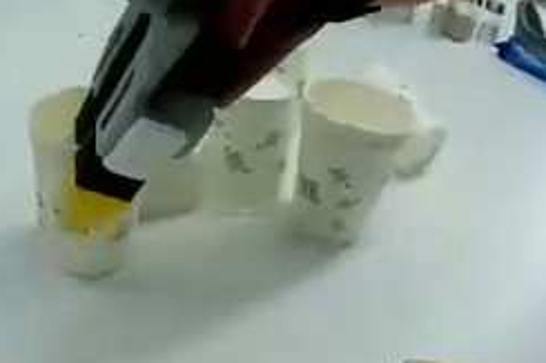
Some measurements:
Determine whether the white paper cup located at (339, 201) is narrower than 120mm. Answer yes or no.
Yes
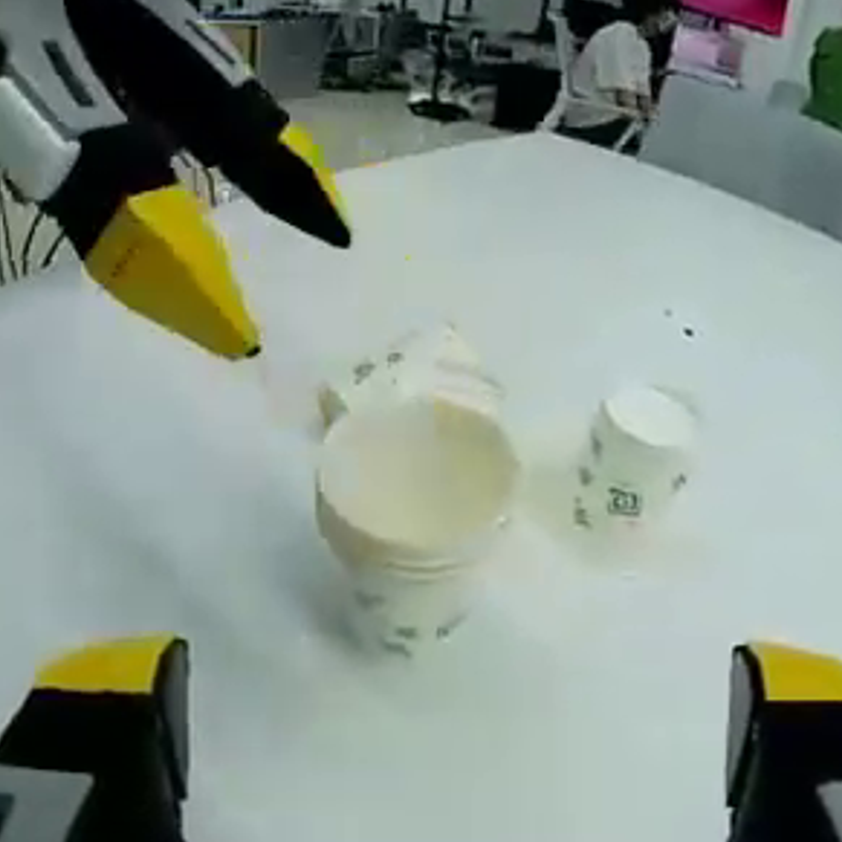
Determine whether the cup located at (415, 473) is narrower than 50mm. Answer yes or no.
No
